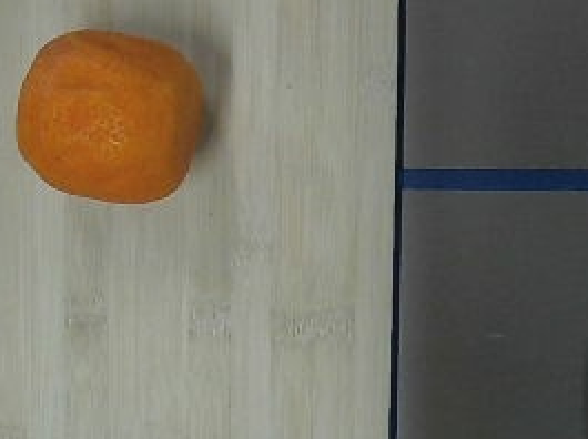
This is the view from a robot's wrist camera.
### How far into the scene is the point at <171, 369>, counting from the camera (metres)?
about 0.487 m

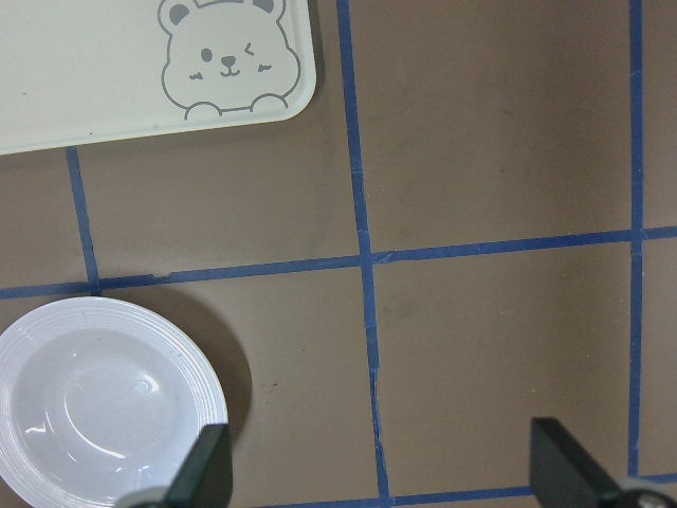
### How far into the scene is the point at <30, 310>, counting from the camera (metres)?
about 0.454 m

